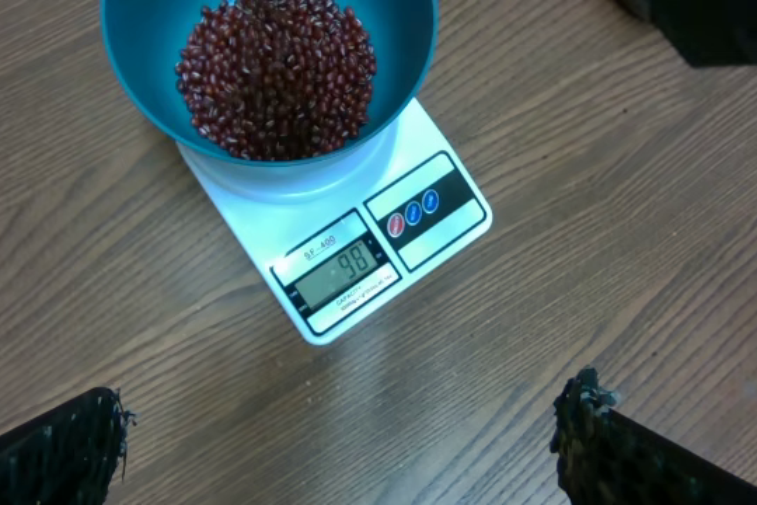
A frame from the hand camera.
- Would the gripper still be short of the blue bowl @ <136, 70> after advancing 300 mm in the direction it points? Return a boolean.
- false
- Align with the white scale @ <440, 140>: left or right?
- Confirmed: right.
- What direction, left or right, puts the gripper in line with the blue bowl @ <136, 70>?
- Left, that's it.
- Can you confirm the jaws are lined up with the display @ <342, 263> to within 36 mm? Return a boolean.
- false
